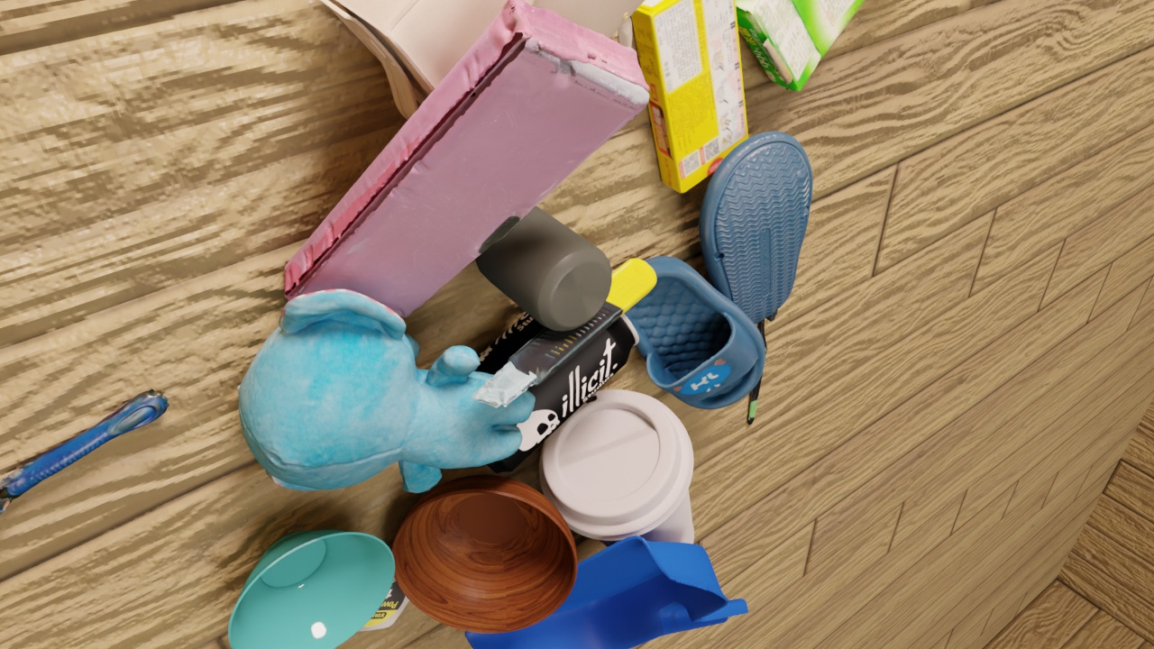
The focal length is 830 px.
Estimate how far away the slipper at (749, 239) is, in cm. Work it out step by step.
Edge pixels: (786, 132), (744, 312)
True size across the view ≈ 16.0 cm
Apparent size = √((786 − 744)² + (312 − 132)²) = 185 px
Distance = focal length × true size ÷ apparent size = 830 × 16.0 ÷ 185 = 71.8 cm
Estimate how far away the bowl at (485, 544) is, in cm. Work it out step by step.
Edge pixels: (392, 551), (576, 552)
True size across the view ≈ 15.1 cm
Apparent size = √((576 − 392)² + (552 − 551)²) = 184 px
Distance = focal length × true size ÷ apparent size = 830 × 15.1 ÷ 184 = 68.1 cm
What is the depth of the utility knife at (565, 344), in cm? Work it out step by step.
Edge pixels: (484, 402), (650, 264)
True size across the view ≈ 14.3 cm
Apparent size = √((650 − 484)² + (402 − 264)²) = 216 px
Distance = focal length × true size ÷ apparent size = 830 × 14.3 ÷ 216 = 54.9 cm
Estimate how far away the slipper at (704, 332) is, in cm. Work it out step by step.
Edge pixels: (641, 299), (750, 391)
True size across the view ≈ 12.5 cm
Apparent size = √((750 − 641)² + (391 − 299)²) = 143 px
Distance = focal length × true size ÷ apparent size = 830 × 12.5 ÷ 143 = 72.6 cm
